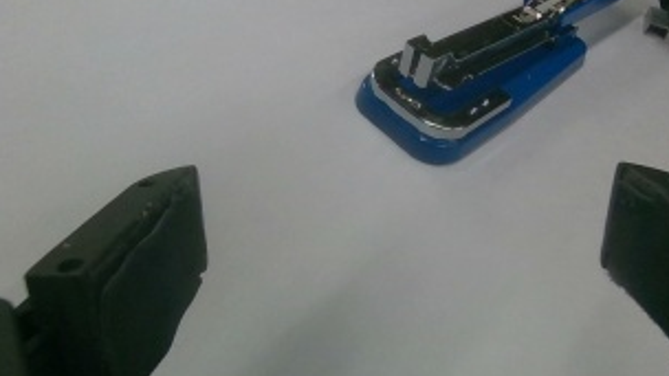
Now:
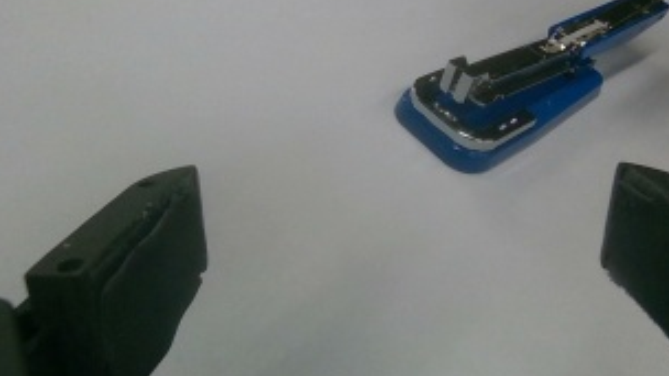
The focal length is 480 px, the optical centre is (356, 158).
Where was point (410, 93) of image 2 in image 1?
[370, 79]
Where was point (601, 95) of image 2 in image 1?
[586, 65]
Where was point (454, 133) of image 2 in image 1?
[419, 121]
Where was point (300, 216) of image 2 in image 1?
[247, 230]
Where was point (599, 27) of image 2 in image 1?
out of view
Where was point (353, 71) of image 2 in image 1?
[310, 57]
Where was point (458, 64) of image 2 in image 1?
[418, 45]
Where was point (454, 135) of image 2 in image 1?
[419, 124]
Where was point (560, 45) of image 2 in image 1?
[535, 13]
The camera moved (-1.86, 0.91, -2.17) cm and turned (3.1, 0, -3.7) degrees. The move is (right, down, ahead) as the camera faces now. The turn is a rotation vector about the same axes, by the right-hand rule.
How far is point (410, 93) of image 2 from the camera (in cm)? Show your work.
Match in image 1: (370, 79)
Lens distortion: small
Without the rotation = (370, 79) rotated by (-3.1, 0, 3.7) degrees = (374, 107)
Parallax in x = 374 - 410 = -36 px
Pixels from centre = 374 - 356 = 18 px
Depth = (focal length * move right - pixels from centre * move ahead) / parallax = (480 * (-1.86) - 18 * (-2.17)) / (-36) = (-892.8 - (-39.06)) / (-36) = -853.74 / (-36) = 23.7 cm
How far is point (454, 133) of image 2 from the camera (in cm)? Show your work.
Match in image 1: (419, 121)
Lens distortion: small
Without the rotation = (419, 121) rotated by (-3.1, 0, 3.7) degrees = (420, 151)
Parallax in x = 420 - 454 = -34 px
Pixels from centre = 420 - 356 = 64 px
Depth = (focal length * move right - pixels from centre * move ahead) / parallax = (480 * (-1.86) - 64 * (-2.17)) / (-34) = (-892.8 - (-138.88)) / (-34) = -753.92 / (-34) = 22.2 cm
